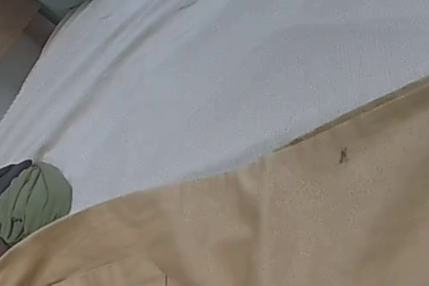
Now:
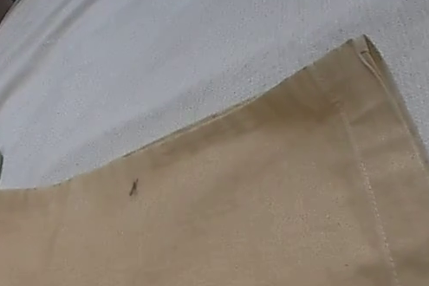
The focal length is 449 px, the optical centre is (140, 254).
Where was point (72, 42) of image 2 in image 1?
[132, 77]
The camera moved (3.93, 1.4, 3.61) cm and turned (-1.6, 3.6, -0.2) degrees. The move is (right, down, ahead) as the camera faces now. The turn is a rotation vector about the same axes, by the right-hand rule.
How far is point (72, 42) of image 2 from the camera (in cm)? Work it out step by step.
Match in image 1: (132, 77)
Lens distortion: too large to triangulate
Depth by eye ≈ 52.4 cm
